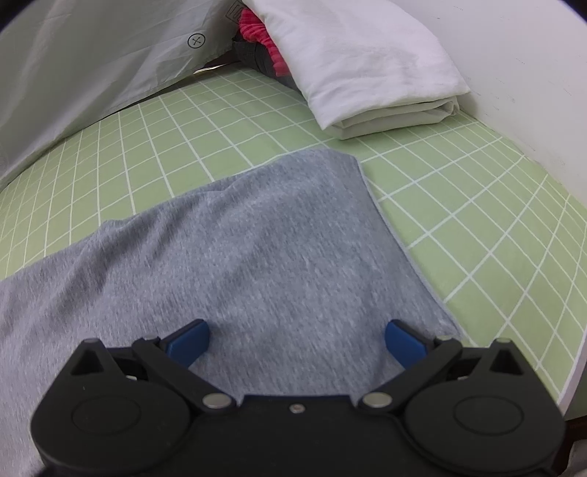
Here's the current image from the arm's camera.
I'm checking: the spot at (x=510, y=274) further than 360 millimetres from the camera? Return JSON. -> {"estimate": false}
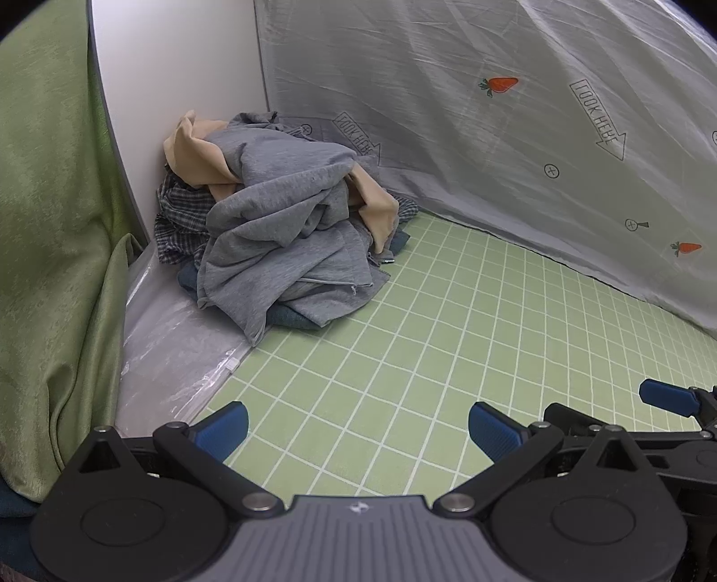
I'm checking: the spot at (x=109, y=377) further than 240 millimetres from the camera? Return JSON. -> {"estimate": true}
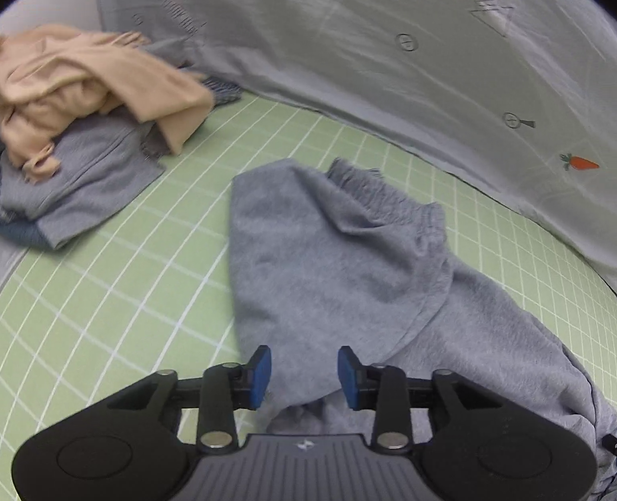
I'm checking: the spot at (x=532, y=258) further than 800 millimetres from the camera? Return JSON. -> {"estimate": false}
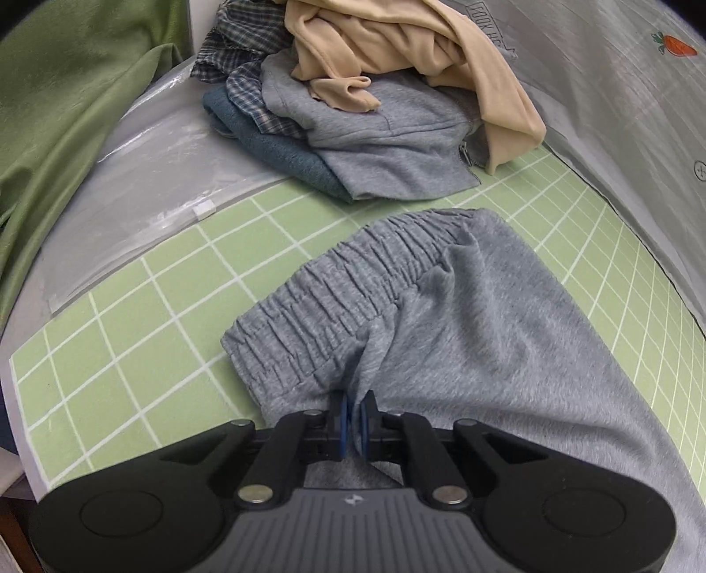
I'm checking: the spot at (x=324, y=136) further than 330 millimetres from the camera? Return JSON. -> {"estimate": false}
